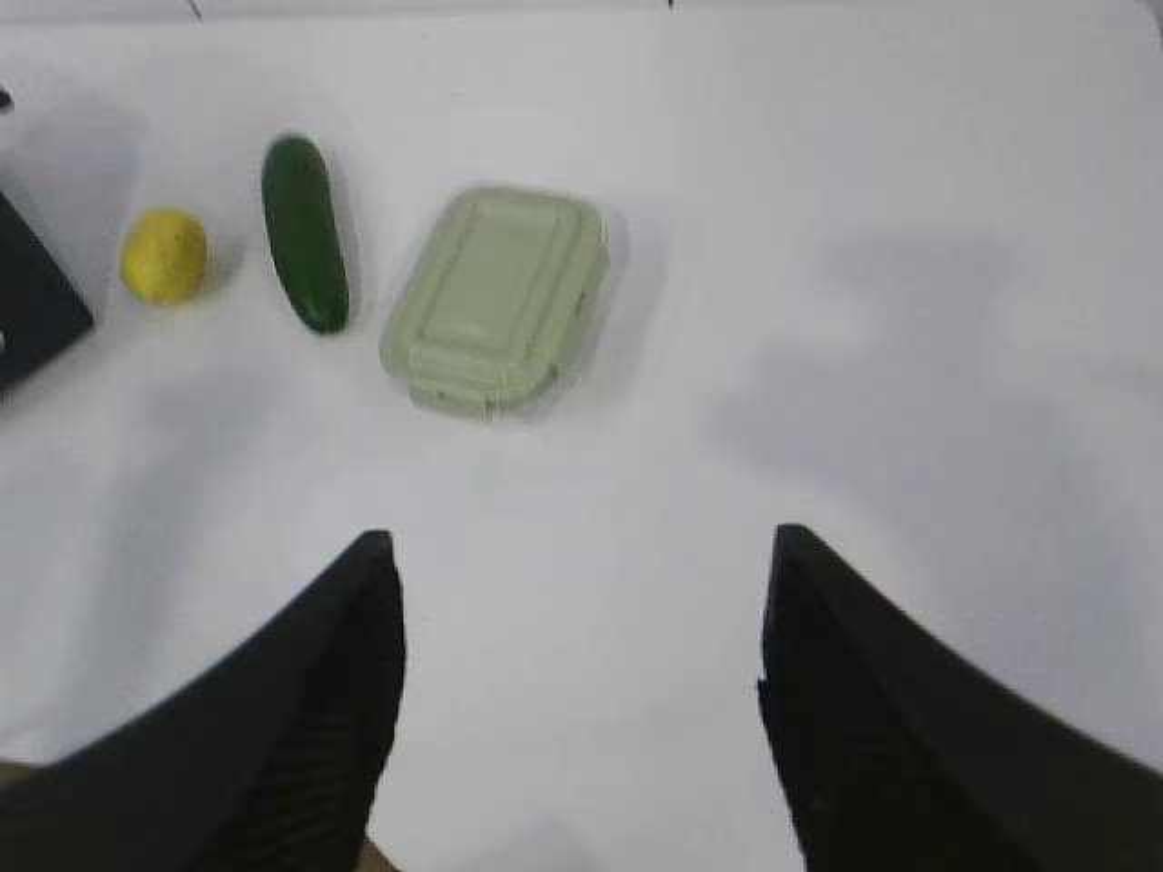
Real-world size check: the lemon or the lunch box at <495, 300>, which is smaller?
the lemon
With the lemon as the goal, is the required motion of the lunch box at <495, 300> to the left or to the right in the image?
left
